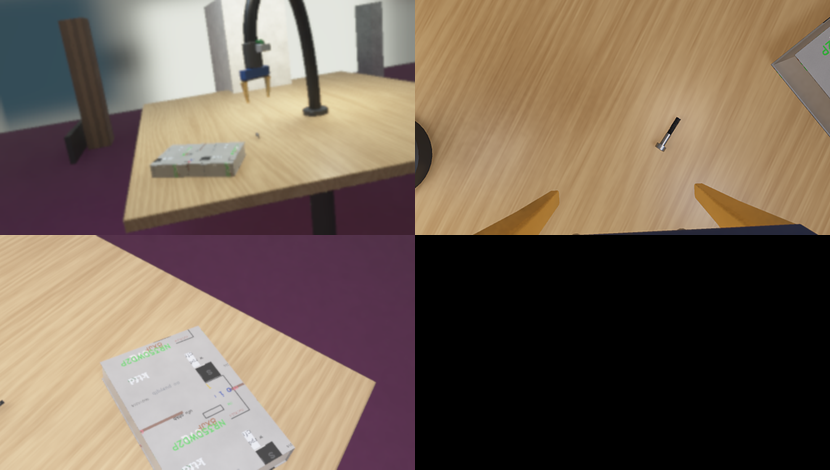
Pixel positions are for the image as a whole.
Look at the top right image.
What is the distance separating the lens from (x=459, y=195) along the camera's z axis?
24.8 centimetres

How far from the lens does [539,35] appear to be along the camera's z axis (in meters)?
0.255

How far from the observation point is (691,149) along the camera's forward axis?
9.97 inches

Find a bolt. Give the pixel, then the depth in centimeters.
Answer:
[667,135], 24.5 centimeters

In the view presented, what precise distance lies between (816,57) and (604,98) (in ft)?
0.698

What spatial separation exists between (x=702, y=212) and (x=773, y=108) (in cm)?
13.9

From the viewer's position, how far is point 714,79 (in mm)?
256

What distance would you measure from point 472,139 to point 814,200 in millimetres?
380

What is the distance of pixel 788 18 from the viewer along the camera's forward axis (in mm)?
259

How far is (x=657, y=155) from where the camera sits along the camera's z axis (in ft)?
0.828

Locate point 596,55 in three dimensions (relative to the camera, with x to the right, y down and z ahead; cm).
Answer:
(-2.9, -6.9, 25.5)

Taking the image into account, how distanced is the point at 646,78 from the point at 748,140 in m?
0.131

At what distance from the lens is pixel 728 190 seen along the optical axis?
0.252 m

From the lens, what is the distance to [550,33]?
25.5 centimetres

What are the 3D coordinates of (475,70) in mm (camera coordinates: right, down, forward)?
(-161, -51, 253)
